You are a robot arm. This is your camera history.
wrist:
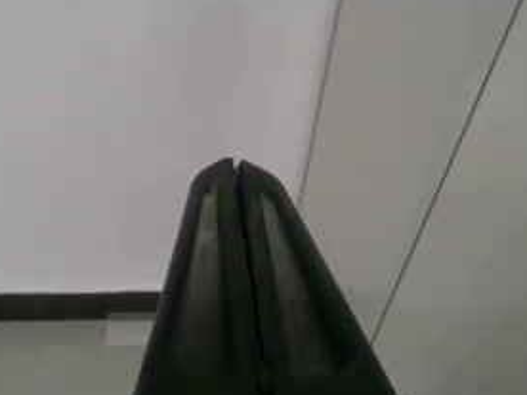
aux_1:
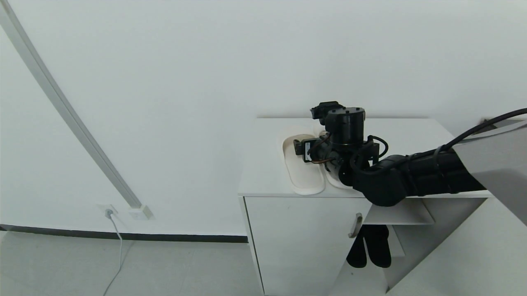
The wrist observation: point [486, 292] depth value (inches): 19.7
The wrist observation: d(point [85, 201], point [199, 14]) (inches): 10.5
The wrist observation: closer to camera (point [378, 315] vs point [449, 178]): point [449, 178]
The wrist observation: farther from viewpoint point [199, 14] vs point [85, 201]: point [85, 201]
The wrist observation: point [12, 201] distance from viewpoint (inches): 27.3
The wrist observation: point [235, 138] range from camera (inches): 26.5
